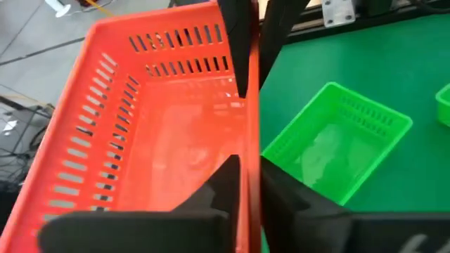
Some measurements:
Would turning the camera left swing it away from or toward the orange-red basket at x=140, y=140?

Toward.

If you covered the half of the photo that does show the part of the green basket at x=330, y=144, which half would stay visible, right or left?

Left.

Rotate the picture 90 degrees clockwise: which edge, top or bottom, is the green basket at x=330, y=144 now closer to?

Bottom.

